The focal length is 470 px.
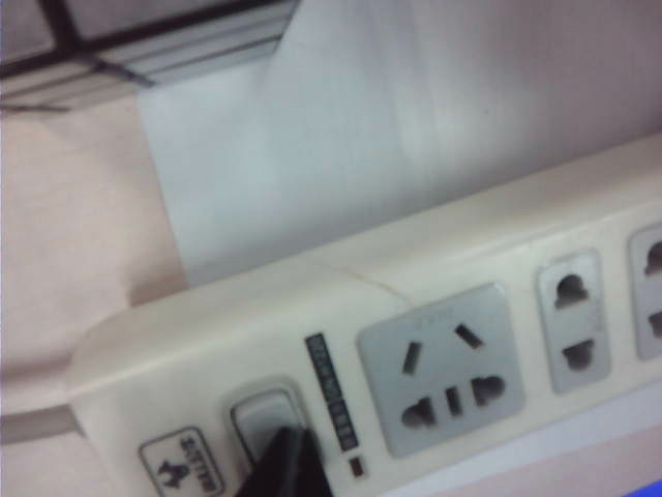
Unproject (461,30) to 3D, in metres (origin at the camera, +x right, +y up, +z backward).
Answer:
(0.031, 0.056, -0.121)

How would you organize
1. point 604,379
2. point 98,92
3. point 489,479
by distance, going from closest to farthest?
point 98,92 → point 604,379 → point 489,479

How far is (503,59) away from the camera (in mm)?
125

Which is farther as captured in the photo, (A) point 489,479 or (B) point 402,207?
(A) point 489,479

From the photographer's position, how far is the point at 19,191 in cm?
11.0

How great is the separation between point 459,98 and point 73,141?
9.6 centimetres

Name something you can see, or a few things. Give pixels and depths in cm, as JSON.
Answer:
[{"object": "power strip", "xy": [434, 312], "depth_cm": 10.0}]

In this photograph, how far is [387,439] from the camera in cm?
10.6

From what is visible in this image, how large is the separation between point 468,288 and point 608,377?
4.6 centimetres

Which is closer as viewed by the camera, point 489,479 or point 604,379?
point 604,379

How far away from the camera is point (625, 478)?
0.573ft

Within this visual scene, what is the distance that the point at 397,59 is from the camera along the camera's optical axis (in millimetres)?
120

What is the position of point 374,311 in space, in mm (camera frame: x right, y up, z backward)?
(7, -13, -97)

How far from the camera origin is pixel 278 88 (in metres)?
0.116

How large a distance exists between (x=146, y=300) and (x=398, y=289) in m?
0.067

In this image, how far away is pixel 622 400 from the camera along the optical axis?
0.163 metres

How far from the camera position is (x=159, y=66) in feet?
0.278

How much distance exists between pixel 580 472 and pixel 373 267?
5.11 inches
